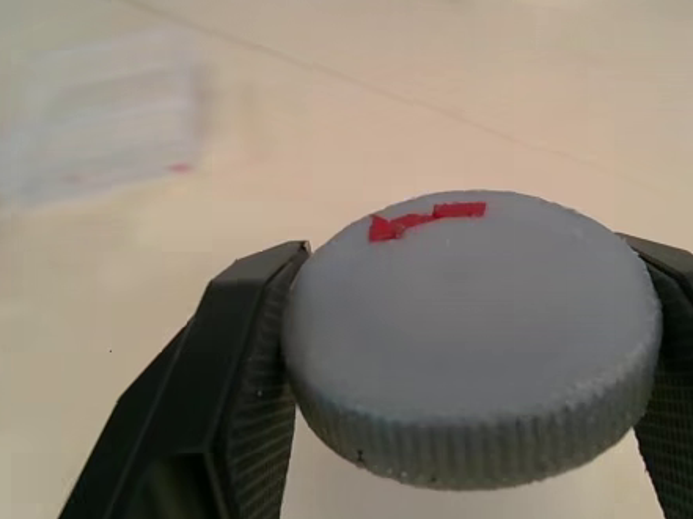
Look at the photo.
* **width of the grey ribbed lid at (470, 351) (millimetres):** 44
